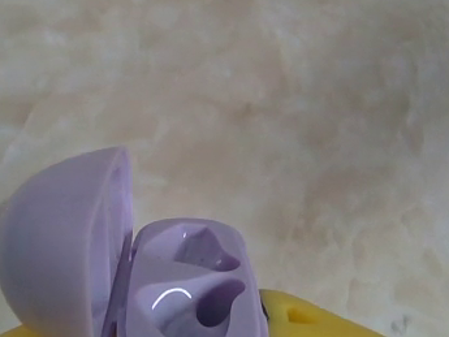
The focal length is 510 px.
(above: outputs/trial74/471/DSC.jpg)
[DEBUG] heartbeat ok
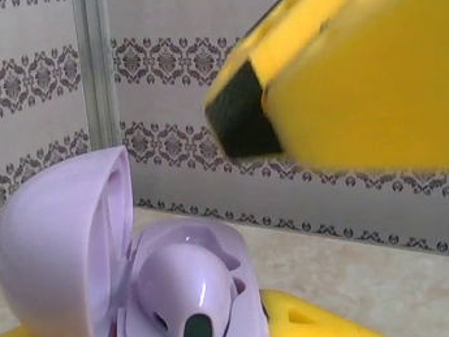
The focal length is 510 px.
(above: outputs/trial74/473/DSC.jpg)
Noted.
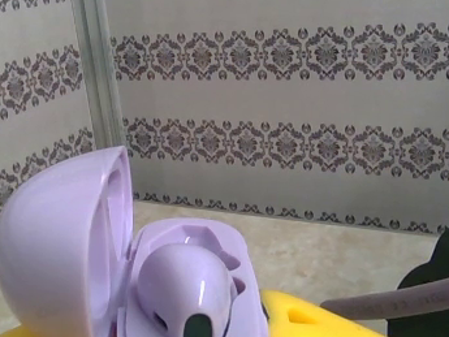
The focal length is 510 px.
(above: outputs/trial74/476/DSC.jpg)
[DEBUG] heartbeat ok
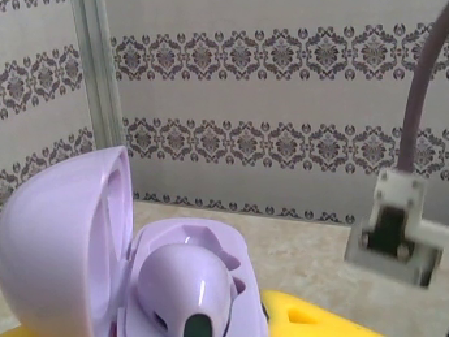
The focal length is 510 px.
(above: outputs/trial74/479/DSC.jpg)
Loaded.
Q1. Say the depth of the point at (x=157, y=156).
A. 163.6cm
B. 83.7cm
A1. B

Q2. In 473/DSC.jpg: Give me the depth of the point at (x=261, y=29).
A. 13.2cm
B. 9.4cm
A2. A

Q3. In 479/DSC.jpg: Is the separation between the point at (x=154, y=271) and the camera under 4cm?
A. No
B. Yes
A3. A

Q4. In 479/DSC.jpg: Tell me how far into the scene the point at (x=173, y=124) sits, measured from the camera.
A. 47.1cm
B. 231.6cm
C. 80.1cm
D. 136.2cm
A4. C

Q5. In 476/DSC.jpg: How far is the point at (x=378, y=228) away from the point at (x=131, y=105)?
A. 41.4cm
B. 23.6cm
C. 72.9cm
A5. A

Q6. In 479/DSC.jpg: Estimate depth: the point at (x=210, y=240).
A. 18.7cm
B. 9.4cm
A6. B

